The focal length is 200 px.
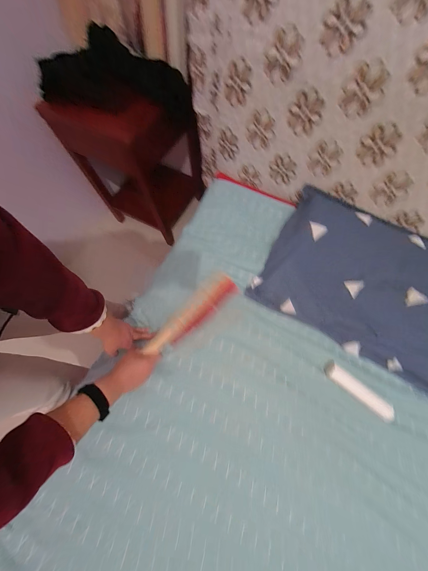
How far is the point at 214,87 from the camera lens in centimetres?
58.4

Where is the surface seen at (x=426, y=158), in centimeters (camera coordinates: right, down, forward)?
(50.8, -30.4, 48.2)

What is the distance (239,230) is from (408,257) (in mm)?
498

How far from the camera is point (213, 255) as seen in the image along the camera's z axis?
68.8cm

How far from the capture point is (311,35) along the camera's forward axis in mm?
421

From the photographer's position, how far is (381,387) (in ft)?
1.832

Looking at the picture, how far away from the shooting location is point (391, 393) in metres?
0.552

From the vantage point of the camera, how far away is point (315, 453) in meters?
0.509

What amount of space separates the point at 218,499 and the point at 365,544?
0.343 m

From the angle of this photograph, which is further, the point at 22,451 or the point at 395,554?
the point at 395,554

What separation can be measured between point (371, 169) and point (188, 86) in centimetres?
71.6

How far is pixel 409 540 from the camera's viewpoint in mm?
470

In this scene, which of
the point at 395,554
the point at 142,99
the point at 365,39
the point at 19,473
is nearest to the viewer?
the point at 19,473

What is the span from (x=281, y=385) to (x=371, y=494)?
1.004 feet

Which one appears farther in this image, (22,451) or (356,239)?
(356,239)

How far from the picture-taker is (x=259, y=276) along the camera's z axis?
0.651 m

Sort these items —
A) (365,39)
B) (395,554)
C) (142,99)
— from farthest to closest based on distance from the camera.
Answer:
(142,99) → (395,554) → (365,39)

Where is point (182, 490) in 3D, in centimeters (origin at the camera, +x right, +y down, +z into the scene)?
(-7.7, 50.2, 49.4)

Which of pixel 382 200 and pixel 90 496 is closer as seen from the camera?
pixel 90 496

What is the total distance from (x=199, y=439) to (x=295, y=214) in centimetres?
72.7

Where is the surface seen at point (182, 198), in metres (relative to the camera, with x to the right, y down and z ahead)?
(-0.221, -0.612, 1.417)

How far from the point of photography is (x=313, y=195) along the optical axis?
25.83 inches

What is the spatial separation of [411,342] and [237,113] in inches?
31.68
